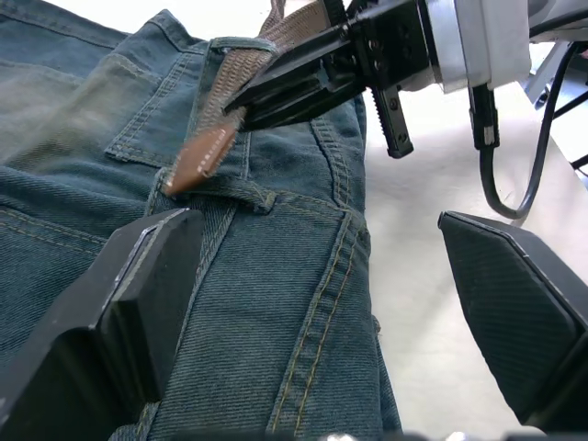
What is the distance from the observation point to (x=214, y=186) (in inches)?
8.10

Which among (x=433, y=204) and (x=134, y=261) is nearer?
(x=134, y=261)

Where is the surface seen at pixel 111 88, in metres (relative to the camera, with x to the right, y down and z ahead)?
(-0.133, -0.096, 0.263)

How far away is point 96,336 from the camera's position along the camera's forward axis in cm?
5.6

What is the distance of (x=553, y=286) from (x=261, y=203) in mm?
165

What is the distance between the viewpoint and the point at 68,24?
1.010 ft

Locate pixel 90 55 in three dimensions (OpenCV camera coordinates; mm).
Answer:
(-168, -136, 297)

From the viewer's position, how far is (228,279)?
7.35 inches

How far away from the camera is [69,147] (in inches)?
8.77

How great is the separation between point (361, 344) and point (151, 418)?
97 millimetres

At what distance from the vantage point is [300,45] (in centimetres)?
17.7

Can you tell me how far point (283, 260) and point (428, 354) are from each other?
90 millimetres

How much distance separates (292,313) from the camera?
0.585ft

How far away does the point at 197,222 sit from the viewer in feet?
0.317

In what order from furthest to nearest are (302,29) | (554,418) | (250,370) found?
(302,29) → (250,370) → (554,418)

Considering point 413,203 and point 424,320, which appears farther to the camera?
point 413,203

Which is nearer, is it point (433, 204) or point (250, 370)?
point (250, 370)

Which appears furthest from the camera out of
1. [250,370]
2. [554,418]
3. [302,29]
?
[302,29]

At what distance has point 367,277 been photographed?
0.204 metres

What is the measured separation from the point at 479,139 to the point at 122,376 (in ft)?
0.629

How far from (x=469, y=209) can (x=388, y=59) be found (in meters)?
0.145

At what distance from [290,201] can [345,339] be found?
90 mm

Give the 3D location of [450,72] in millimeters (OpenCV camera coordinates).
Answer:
(69, -65, 159)
